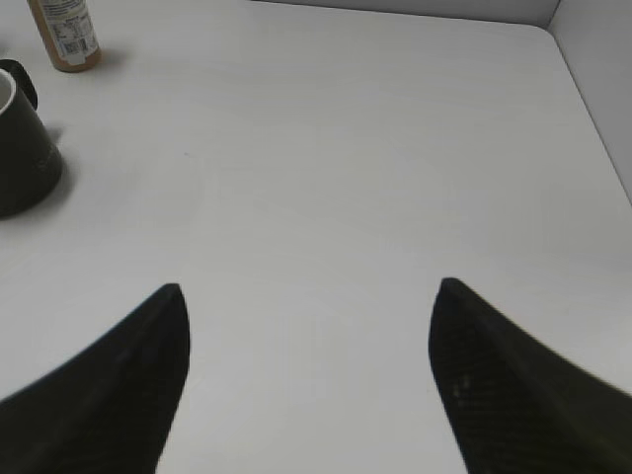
<question>What's the distance between the gripper's fingertips and the black mug near (30, 155)? Round it.</question>
<answer>34 centimeters.</answer>
